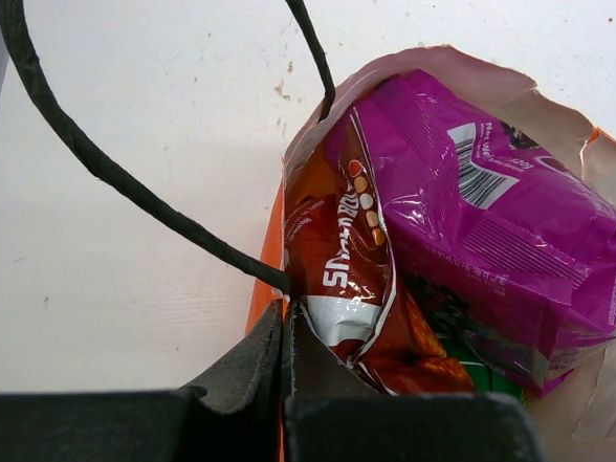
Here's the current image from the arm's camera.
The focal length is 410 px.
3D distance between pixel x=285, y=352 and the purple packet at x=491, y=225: 10 cm
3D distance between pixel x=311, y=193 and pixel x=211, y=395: 10 cm
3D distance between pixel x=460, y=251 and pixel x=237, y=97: 36 cm
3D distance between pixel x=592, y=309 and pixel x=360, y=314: 9 cm
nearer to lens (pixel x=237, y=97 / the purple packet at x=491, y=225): the purple packet at x=491, y=225
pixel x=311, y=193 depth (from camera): 16 cm
